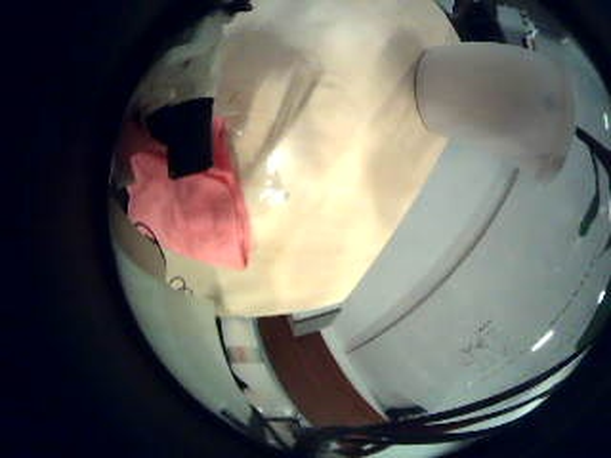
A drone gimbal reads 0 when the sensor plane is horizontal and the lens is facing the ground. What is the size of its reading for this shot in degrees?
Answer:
43
